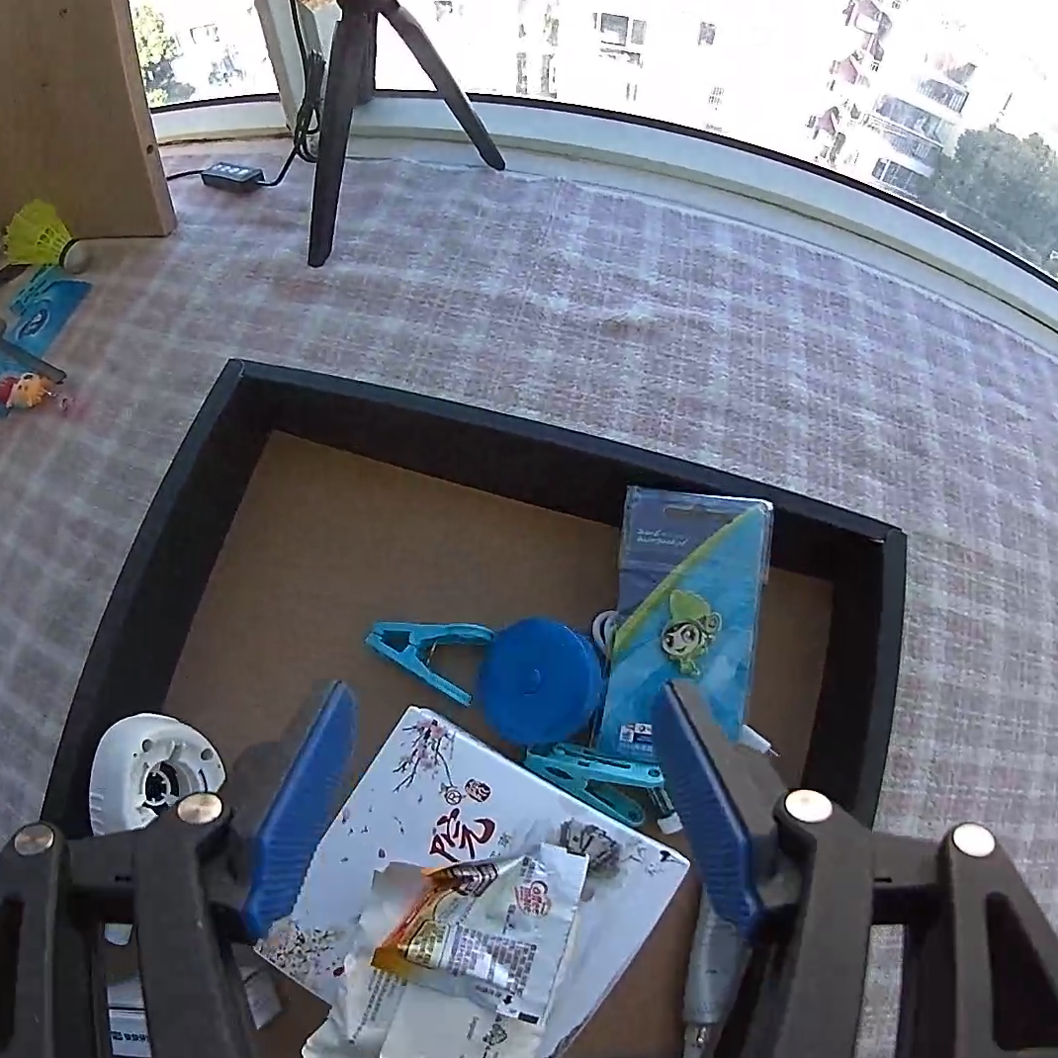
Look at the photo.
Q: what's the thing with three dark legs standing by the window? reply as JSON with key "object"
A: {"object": "tripod"}
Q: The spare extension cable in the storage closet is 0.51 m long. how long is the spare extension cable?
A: The spare extension cable is 0.51 m long.
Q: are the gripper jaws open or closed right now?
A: The gripper jaws are open, with nothing held between them.
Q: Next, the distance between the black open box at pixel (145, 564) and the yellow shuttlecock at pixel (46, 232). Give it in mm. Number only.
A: 338
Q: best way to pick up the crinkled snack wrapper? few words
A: Pinch a raised fold gently.
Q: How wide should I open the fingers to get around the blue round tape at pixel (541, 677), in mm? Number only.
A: 50
